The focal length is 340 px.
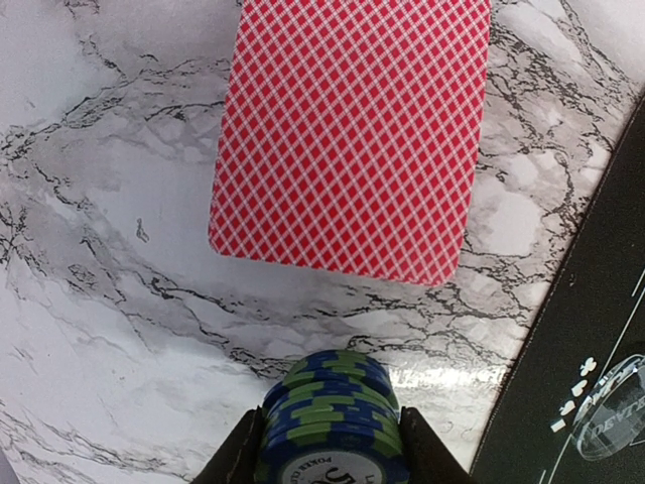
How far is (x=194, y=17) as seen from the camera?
0.278ft

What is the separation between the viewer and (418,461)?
0.221 ft

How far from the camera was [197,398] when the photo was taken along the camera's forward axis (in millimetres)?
117

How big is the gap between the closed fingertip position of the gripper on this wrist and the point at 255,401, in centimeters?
3.7

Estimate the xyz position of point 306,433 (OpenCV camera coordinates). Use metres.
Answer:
(-0.005, 0.042, 0.069)

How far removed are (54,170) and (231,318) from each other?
0.088 m

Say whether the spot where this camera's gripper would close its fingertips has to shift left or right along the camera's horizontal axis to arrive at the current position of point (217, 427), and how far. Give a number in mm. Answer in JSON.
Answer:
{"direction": "left", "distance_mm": 46}

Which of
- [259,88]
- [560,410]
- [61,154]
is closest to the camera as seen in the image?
[259,88]

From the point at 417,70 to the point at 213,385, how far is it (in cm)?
12.2

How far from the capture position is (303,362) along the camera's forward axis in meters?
0.107

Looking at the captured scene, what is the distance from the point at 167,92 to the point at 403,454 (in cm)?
12.2

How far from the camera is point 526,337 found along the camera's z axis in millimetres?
109

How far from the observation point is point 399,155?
7.8 centimetres

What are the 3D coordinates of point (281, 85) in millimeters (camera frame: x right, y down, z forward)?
(-11, -39, 74)

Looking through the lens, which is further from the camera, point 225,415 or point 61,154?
point 225,415

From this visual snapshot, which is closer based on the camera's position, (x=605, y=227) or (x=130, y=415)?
(x=605, y=227)

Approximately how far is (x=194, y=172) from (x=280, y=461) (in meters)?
0.084

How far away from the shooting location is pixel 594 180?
0.310 feet

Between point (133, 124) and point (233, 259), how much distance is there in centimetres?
5.6

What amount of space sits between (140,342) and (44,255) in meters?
0.055

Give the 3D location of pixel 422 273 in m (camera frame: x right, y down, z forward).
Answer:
(0.024, 0.006, 0.085)

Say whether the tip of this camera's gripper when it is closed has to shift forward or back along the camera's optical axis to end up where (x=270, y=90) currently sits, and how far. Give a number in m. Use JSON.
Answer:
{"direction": "back", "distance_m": 0.019}

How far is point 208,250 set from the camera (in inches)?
4.05

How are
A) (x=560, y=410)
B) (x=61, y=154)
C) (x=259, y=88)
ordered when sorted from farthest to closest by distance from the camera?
(x=560, y=410) → (x=61, y=154) → (x=259, y=88)

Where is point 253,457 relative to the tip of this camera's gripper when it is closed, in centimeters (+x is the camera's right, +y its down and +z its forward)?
(-2.1, 0.1, -1.8)

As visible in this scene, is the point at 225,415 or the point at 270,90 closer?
the point at 270,90

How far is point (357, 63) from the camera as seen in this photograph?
7.3 centimetres
